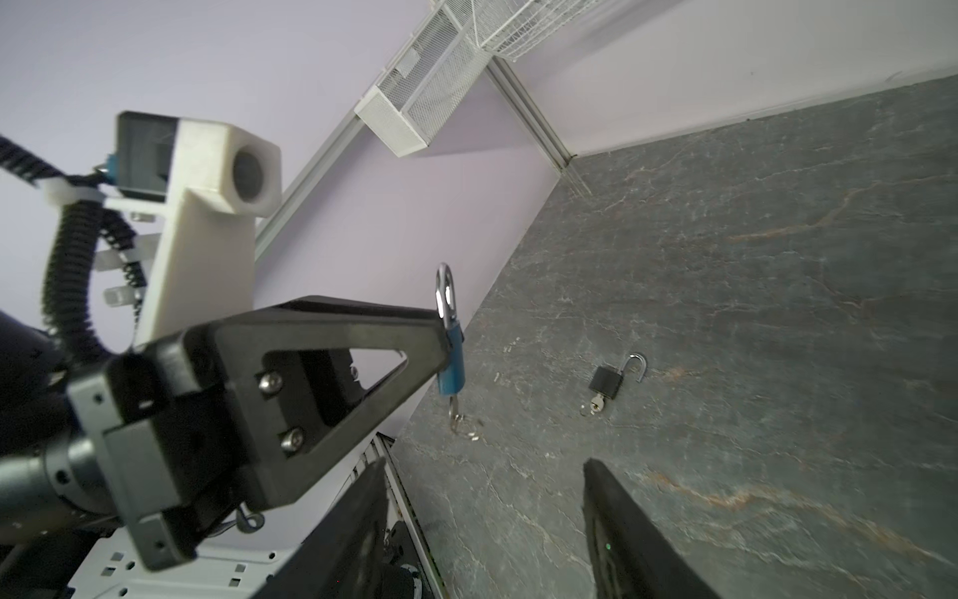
1. Where is the padlock near (452, 363) left-right relative to the gripper fingers, and how far, in cm?
1.1 to the left
2. up or down, gripper frame, gripper line to the padlock near (452, 363), how far
(in cm)
0.3 up
3. How far is the padlock near (452, 363) from me, looking through this camera, in cm?
13.3
